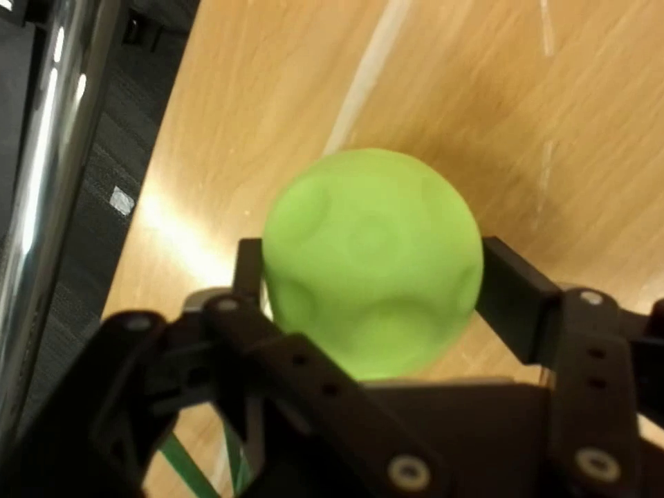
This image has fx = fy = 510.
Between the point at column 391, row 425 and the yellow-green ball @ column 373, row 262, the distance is 5.7 cm.
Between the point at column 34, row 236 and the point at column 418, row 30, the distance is 18.7 cm.
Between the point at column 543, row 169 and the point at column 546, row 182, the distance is 0.4 cm.
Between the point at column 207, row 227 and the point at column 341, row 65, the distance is 7.2 cm.
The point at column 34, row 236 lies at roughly 22.6 cm from the camera.
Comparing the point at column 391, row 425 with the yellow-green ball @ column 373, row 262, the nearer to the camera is the point at column 391, row 425.
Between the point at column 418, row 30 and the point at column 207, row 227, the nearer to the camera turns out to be the point at column 418, row 30.
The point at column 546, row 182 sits 15.5 cm from the camera.
